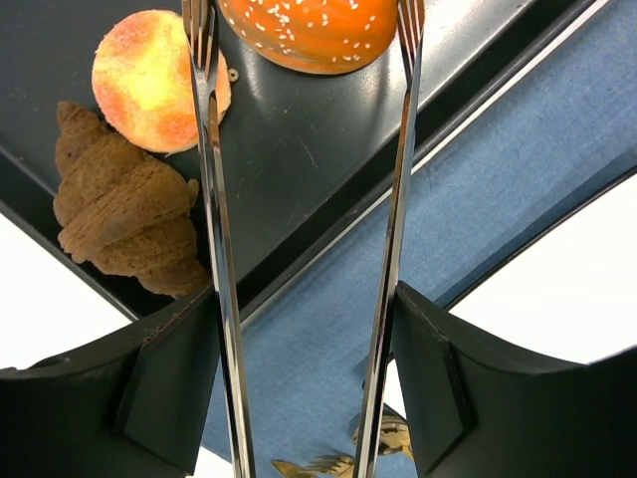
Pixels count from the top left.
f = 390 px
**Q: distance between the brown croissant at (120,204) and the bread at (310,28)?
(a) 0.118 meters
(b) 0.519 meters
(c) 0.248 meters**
(a) 0.118 meters

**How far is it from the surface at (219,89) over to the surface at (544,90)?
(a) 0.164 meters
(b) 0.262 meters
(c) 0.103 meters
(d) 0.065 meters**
(a) 0.164 meters

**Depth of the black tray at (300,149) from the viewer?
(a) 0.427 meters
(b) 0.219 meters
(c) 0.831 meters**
(b) 0.219 meters

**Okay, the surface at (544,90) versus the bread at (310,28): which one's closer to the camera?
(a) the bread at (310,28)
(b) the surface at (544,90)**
(a) the bread at (310,28)

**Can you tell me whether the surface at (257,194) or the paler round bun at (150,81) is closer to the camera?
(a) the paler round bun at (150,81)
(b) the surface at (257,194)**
(a) the paler round bun at (150,81)

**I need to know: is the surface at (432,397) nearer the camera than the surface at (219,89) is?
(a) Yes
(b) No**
(a) Yes

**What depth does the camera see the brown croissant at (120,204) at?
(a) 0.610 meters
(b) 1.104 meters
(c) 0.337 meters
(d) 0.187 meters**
(d) 0.187 meters

